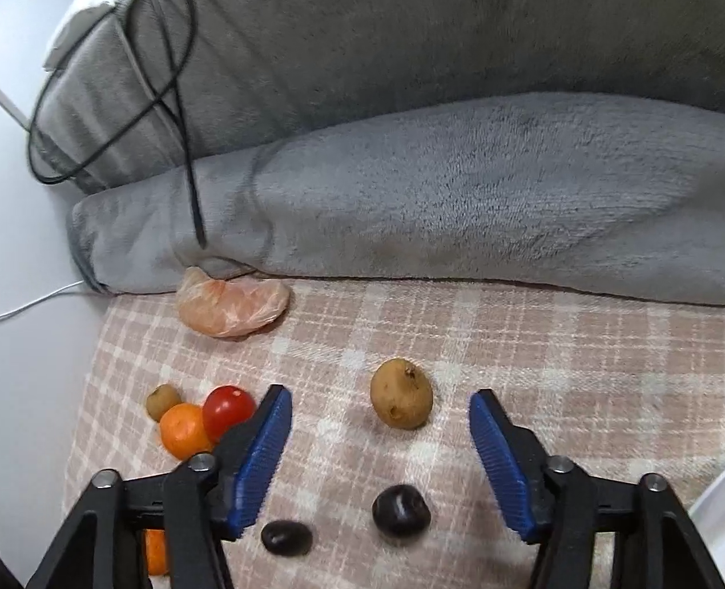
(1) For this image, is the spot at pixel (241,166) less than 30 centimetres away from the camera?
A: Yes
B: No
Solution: A
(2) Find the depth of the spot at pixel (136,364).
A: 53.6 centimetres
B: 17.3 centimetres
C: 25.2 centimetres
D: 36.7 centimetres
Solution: C
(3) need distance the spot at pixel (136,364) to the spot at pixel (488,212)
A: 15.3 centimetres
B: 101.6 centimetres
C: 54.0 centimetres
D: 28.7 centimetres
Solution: D
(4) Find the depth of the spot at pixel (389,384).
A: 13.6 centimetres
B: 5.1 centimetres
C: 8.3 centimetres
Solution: A
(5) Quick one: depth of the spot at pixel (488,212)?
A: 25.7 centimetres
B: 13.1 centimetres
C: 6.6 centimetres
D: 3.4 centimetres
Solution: B
